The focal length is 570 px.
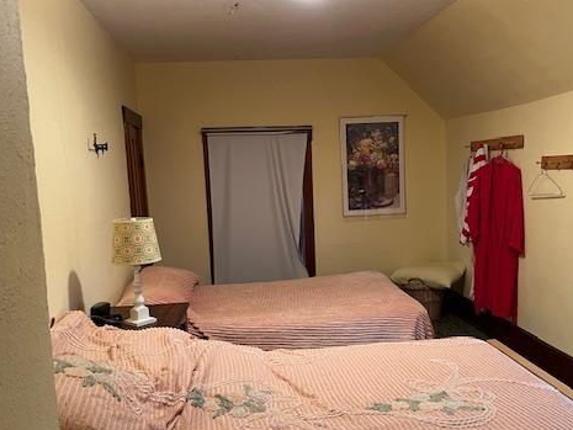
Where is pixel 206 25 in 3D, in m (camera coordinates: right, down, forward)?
(-0.53, -1.25, 3.85)

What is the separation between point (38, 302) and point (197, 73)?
4.56 meters

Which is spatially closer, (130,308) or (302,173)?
(130,308)

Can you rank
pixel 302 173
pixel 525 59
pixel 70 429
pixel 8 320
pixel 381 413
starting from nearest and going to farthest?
pixel 8 320
pixel 70 429
pixel 381 413
pixel 525 59
pixel 302 173

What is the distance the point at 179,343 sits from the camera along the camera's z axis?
2.27 metres

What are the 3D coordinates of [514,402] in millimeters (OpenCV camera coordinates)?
(802, 659, 1943)

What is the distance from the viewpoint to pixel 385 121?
528cm

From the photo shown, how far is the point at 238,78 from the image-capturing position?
5152 mm

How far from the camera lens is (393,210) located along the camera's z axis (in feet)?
17.7

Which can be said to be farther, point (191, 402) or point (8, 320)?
point (191, 402)

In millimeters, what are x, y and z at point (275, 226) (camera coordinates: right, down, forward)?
(-100, 105, 5283)

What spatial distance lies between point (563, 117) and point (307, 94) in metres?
2.36

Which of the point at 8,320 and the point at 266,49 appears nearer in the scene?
the point at 8,320

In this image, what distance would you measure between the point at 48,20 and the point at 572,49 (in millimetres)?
2644

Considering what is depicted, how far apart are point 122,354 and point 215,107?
3.43 metres

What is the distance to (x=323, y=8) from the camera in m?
3.56

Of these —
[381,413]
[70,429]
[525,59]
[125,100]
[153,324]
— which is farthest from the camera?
[125,100]

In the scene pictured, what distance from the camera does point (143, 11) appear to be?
11.5 ft

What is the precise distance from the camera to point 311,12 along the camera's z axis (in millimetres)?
3661

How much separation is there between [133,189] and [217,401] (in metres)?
2.74

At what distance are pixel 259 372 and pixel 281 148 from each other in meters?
3.19

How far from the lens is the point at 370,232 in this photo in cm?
539

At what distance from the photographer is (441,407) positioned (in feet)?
6.34
